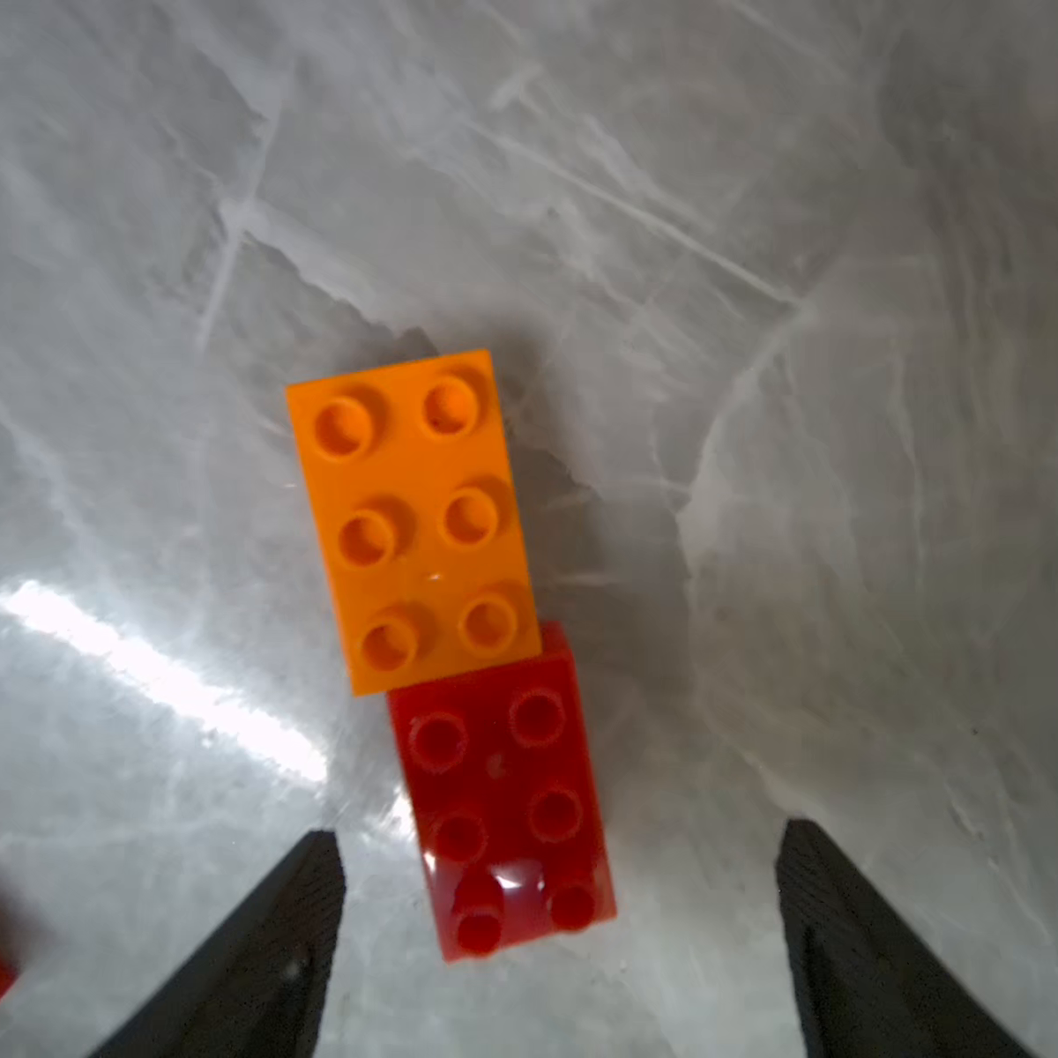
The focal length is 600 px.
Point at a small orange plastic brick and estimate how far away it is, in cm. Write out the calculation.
Location: (398, 431)
Edge pixels: (320, 541), (515, 502)
Size in the image = √((515 − 320)² + (541 − 502)²) = 199 px
Real size ≈ 3.1 cm
Depth = focal length × real size ÷ size in the image = 600 × 3.1 ÷ 199 = 9.3 cm
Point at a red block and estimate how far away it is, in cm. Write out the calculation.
Location: (491, 740)
Edge pixels: (478, 671), (536, 938)
Size in the image = √((536 − 478)² + (938 − 671)²) = 273 px
Real size ≈ 4.6 cm
Depth = focal length × real size ÷ size in the image = 600 × 4.6 ÷ 273 = 10.1 cm
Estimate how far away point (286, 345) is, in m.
0.108
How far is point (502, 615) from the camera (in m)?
0.098
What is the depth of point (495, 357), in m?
0.112
